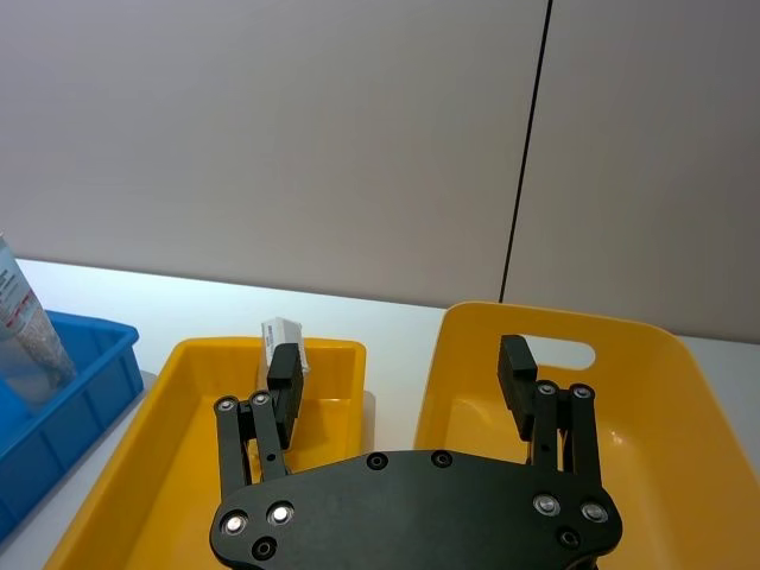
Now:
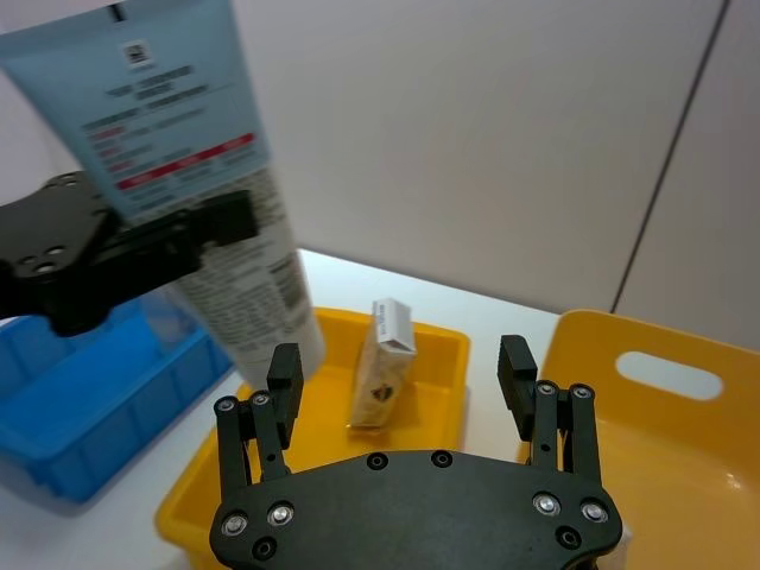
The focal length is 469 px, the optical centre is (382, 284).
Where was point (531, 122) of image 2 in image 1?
[398, 130]
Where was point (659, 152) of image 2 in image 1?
[516, 148]
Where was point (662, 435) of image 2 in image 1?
hidden
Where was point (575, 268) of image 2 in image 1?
[460, 264]
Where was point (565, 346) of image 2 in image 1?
[455, 339]
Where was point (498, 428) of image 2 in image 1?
[405, 429]
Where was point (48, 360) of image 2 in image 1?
out of view
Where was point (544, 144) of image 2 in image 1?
[413, 149]
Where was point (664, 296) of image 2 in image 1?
[541, 279]
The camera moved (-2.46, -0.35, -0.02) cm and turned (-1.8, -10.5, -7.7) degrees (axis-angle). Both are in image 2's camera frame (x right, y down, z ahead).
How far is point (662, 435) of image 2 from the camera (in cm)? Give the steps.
In image 1: hidden, so can't triangulate
Depth ≈ 43.4 cm
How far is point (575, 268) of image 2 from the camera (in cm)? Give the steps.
In image 1: (460, 264)
Lens distortion: small
Without the rotation = (460, 264) rotated by (1.8, 10.5, 7.7) degrees = (555, 265)
Disparity in x = 555 - 575 = -20 px
Pixels from centre = 555 - 382 = 173 px
Depth = (focal length · move right - pixels from centre · move ahead) / disparity = (469 · (-2.46) - 173 · (-0.02)) / (-20) = (-1153.74 - (-3.46)) / (-20) = -1150.28 / (-20) = 57.5 cm
